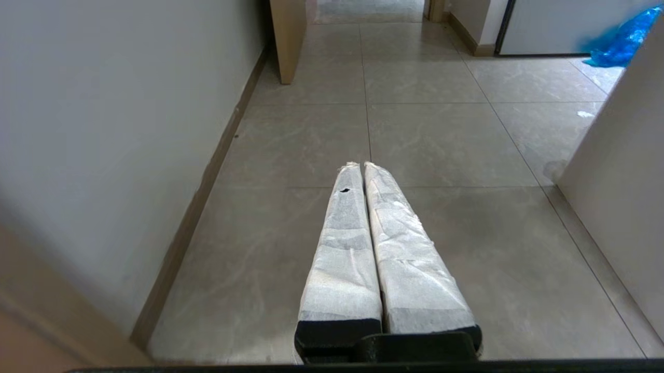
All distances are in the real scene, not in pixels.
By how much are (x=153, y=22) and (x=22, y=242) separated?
660 millimetres

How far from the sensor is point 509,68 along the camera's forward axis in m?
1.95

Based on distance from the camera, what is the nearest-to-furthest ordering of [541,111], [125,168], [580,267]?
1. [125,168]
2. [580,267]
3. [541,111]

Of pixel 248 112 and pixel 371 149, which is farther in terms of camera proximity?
pixel 248 112

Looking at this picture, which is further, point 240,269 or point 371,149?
point 371,149

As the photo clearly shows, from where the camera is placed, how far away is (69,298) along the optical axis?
1.896ft

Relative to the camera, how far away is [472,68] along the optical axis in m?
1.95

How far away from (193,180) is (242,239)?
0.27m

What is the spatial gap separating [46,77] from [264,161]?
83.2 cm

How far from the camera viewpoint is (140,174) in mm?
852

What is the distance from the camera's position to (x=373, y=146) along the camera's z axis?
1431 mm

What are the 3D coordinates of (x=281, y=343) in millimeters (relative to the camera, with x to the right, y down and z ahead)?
(-124, 376, 846)

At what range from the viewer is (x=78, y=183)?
2.138 ft

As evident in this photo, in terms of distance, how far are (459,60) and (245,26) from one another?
125.9cm

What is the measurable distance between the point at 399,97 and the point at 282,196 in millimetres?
884

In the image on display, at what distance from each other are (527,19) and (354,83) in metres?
1.05

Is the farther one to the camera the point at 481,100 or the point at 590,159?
the point at 481,100

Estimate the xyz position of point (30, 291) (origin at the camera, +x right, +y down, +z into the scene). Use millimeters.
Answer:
(-456, 148, 510)

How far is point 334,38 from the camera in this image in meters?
2.36

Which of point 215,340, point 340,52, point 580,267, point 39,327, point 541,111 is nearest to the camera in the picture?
point 39,327

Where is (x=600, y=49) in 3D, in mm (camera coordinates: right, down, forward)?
(1590, -856, 1970)

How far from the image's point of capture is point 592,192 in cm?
104.7

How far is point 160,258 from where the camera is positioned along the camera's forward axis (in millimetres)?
941
